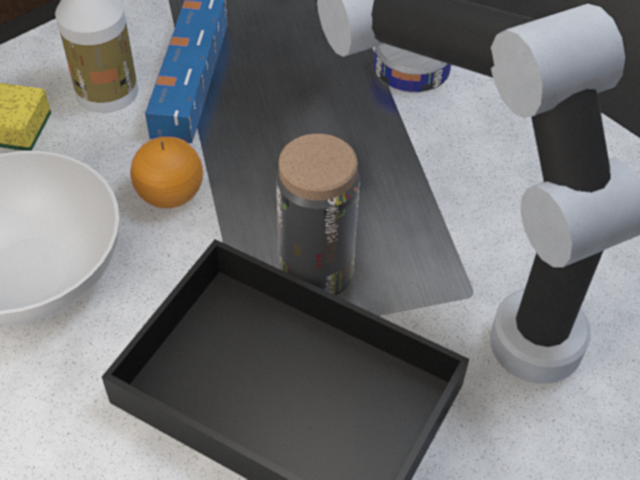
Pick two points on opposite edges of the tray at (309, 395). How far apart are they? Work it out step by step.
Real size ≈ 25.1 cm
Endpoints: (148, 319), (426, 451)
Size in the image = sqrt((426 - 148)^2 + (451 - 319)^2) = 308 px
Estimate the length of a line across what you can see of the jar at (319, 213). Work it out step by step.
Real size ≈ 6.5 cm
Endpoints: (277, 211), (356, 216)
Size in the image = sqrt((356 - 277)^2 + (216 - 211)^2) = 79 px
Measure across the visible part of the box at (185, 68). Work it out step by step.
Real size ≈ 5.3 cm
Endpoints: (163, 62), (211, 76)
Size in the image = sqrt((211 - 163)^2 + (76 - 62)^2) = 50 px
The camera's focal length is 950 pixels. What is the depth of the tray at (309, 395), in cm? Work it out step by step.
Distance = focal length * real size / size in the image = 950 * 25.1 / 308 = 77.4 cm
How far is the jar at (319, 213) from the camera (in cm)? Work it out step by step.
Distance = focal length * real size / size in the image = 950 * 6.5 / 79 = 78.2 cm
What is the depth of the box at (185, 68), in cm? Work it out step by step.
Distance = focal length * real size / size in the image = 950 * 5.3 / 50 = 100.7 cm
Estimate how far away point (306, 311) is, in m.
0.836
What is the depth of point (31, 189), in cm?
89.1
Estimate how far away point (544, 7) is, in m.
1.310
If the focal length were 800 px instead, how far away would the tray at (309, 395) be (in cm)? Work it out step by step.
Distance = focal length * real size / size in the image = 800 * 25.1 / 308 = 65.2 cm
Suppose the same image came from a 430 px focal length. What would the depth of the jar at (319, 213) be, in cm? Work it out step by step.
Distance = focal length * real size / size in the image = 430 * 6.5 / 79 = 35.4 cm
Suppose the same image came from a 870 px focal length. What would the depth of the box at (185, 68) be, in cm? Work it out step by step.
Distance = focal length * real size / size in the image = 870 * 5.3 / 50 = 92.2 cm
